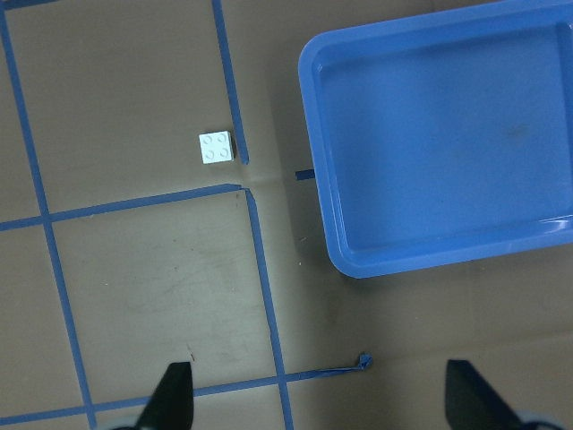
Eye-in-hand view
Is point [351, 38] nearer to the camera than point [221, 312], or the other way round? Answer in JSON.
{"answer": "point [351, 38]"}
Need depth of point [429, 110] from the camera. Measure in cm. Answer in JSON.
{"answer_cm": 46.8}
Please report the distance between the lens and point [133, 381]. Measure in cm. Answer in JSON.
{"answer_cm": 50.7}
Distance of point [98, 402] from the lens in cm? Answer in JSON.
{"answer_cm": 51.0}
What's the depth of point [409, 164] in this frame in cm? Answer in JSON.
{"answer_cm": 47.5}
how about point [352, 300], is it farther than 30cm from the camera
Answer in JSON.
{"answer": true}
